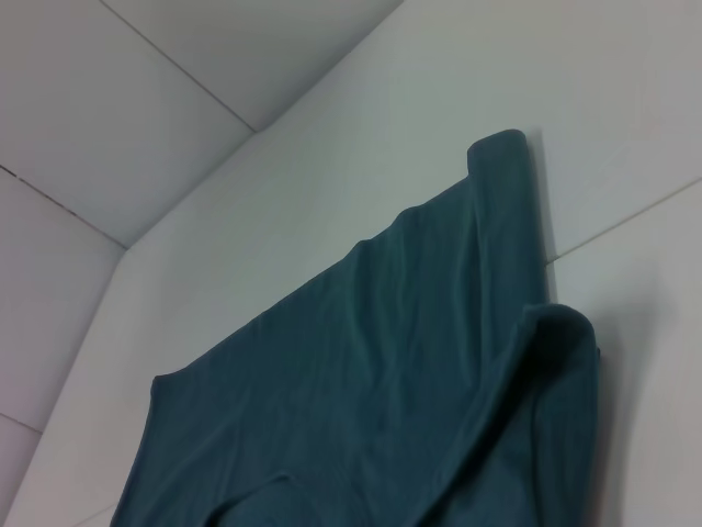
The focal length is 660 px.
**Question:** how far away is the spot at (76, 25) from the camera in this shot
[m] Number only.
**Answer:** 0.956

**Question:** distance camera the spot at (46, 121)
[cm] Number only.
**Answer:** 108.1

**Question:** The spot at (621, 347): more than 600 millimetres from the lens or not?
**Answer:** no

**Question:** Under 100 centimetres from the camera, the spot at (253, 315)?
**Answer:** yes

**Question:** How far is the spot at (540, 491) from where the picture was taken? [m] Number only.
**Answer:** 0.280

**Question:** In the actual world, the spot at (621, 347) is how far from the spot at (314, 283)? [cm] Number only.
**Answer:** 33.2

